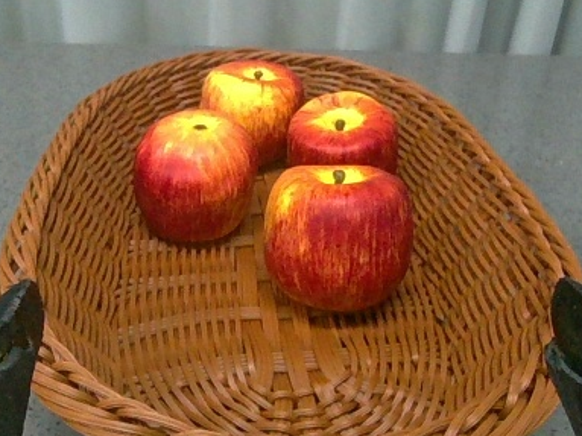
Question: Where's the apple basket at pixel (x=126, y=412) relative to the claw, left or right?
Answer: left

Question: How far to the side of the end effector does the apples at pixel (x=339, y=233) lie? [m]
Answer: 0.037 metres right

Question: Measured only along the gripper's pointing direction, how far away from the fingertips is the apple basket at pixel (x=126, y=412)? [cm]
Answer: around 4.0 centimetres

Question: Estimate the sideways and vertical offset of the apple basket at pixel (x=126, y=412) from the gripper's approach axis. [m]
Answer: 0.040 metres left, 0.083 metres down

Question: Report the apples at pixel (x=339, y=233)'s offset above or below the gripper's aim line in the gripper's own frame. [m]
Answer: 0.086 metres down

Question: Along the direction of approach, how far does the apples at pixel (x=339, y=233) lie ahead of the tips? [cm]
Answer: around 13.2 centimetres

